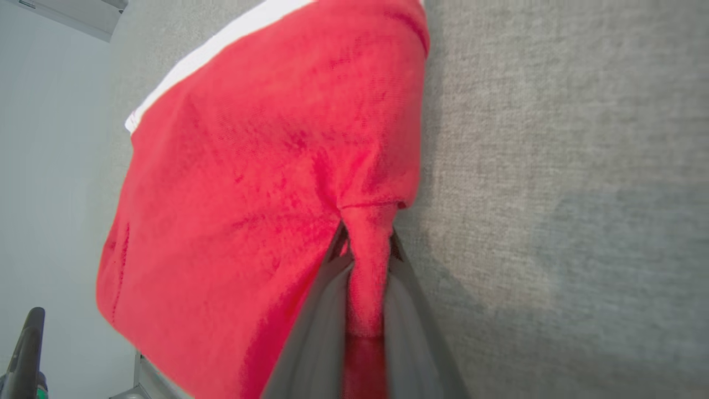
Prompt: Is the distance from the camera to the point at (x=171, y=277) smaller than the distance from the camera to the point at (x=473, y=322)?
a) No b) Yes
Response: a

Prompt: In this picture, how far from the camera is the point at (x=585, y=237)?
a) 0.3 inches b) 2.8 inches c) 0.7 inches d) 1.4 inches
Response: b

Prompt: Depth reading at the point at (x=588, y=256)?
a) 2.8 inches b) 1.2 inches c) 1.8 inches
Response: a

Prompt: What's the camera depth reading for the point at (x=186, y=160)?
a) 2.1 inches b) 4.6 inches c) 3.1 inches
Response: b

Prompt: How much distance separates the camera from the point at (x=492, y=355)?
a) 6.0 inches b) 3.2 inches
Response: b

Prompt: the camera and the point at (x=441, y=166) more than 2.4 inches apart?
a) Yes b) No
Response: a

